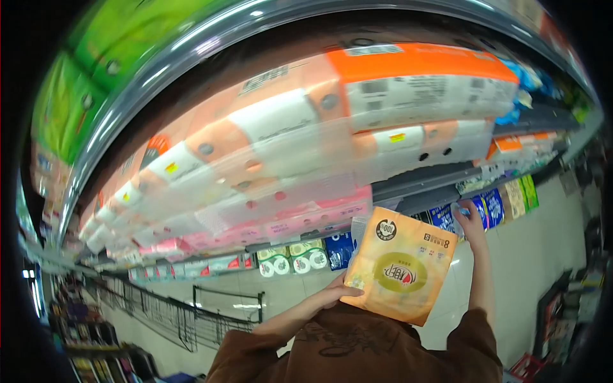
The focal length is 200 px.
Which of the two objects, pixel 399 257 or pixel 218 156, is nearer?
pixel 218 156

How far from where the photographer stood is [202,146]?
17.5 centimetres

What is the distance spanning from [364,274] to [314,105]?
1.353 feet

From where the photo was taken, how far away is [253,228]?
1.605ft

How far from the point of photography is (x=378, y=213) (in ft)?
1.570

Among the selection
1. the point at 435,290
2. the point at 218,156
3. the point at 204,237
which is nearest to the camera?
the point at 218,156

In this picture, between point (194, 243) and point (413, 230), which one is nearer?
point (413, 230)

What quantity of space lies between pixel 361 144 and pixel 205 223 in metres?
0.290

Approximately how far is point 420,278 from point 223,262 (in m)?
1.391

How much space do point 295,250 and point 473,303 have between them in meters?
1.005

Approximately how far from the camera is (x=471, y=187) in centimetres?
81.5

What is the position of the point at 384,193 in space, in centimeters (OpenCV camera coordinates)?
(23.5, -4.1, 65.5)

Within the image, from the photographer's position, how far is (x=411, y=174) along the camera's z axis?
591 millimetres

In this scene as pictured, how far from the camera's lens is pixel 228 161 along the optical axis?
20.4cm

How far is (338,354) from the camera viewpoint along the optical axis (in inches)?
9.26

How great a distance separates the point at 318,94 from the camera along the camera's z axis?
0.510 ft

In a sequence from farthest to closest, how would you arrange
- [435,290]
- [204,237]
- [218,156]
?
1. [204,237]
2. [435,290]
3. [218,156]

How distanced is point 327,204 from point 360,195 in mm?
79

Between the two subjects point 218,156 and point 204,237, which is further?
point 204,237

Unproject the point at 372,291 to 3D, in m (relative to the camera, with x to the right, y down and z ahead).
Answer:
(0.141, 0.215, 0.445)

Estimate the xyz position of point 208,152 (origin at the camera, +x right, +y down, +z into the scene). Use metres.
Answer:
(-0.117, -0.058, 0.185)

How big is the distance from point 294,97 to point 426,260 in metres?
0.471

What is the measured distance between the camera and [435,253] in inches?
16.77
